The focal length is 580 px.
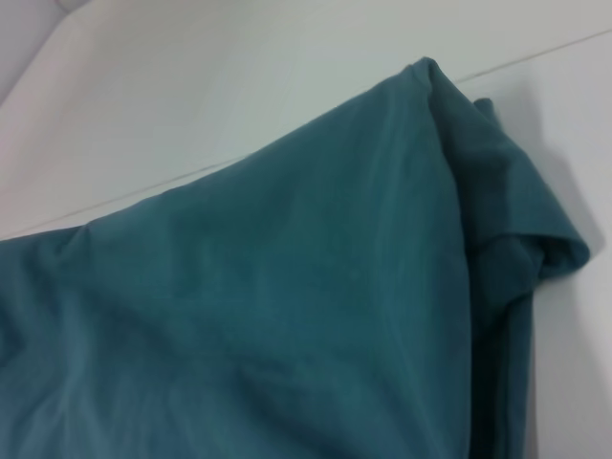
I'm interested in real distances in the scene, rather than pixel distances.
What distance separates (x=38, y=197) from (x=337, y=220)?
0.438m

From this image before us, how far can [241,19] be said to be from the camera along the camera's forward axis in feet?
2.046

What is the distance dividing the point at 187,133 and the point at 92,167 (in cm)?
13.8

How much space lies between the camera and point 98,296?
0.427 metres

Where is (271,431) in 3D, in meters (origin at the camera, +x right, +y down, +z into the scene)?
(-0.019, 0.094, 0.273)

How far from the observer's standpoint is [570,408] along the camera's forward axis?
0.217 m

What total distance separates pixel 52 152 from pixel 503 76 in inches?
21.82

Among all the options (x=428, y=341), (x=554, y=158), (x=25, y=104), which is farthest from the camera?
(x=25, y=104)

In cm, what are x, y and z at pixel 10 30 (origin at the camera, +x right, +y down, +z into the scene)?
(-52.7, -35.3, 102.1)

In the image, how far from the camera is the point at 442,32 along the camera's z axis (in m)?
0.404

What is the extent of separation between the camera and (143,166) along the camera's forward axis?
0.535 meters

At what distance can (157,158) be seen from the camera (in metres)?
0.530

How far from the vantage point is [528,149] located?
0.984 feet

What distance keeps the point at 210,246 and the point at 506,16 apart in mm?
241

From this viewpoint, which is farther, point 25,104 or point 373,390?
point 25,104

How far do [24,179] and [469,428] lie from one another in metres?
0.640

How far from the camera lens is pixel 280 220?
355 millimetres

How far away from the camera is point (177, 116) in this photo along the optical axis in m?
0.563

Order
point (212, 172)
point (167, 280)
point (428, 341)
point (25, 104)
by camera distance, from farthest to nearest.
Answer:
point (25, 104), point (212, 172), point (167, 280), point (428, 341)

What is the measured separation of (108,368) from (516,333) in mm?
256

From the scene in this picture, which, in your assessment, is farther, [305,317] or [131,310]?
[131,310]

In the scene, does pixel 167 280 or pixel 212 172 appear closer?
pixel 167 280

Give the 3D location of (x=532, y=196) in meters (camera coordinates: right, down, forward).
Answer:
(0.102, -0.016, 0.269)
